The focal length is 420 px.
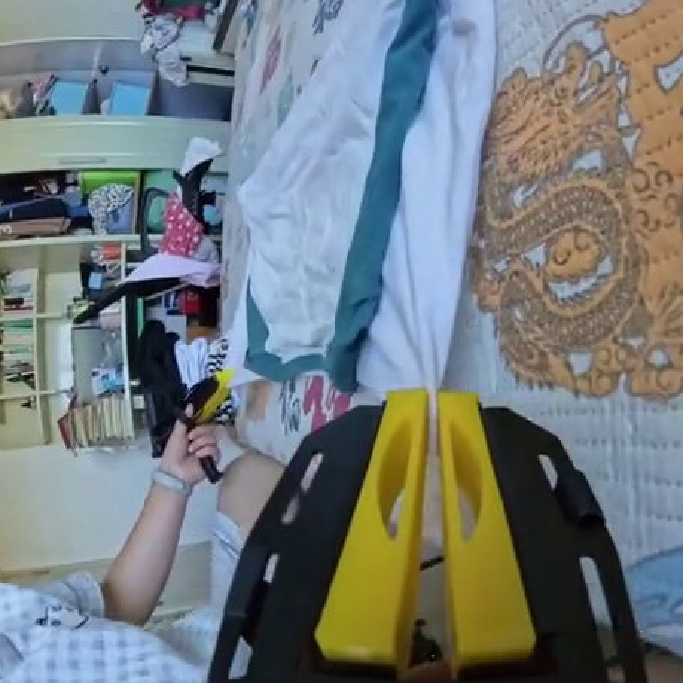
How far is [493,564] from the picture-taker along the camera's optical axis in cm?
6.2

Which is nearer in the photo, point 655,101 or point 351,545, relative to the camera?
point 351,545

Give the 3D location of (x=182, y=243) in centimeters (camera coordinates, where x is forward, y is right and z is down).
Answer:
(132.9, -52.1, -32.2)

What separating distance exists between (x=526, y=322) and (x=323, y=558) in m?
0.127

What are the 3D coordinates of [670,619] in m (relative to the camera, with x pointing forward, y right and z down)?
(0.087, 0.105, 0.090)

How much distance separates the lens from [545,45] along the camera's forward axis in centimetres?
13.9

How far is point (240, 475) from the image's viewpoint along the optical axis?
0.655m

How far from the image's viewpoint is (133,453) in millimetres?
2554

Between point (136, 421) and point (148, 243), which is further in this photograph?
point (136, 421)

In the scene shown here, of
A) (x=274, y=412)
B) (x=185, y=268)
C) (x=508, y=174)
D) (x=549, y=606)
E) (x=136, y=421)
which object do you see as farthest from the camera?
(x=136, y=421)

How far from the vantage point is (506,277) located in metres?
0.166

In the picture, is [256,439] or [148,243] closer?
[256,439]

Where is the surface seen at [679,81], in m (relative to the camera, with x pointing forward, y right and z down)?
(0.090, 0.099, -0.089)

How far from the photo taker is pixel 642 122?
105 millimetres

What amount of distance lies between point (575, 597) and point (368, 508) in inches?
1.68

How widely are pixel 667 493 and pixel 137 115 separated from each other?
2.921 metres

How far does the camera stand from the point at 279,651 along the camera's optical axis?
0.179 ft

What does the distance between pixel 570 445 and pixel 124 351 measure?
7.934ft

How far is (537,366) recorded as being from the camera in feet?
0.496

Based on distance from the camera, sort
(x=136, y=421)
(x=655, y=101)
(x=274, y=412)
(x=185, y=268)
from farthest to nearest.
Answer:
(x=136, y=421)
(x=185, y=268)
(x=274, y=412)
(x=655, y=101)

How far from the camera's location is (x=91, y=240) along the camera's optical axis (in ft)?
6.867

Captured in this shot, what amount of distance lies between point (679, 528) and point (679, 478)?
1.7 centimetres

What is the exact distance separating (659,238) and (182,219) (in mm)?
1383
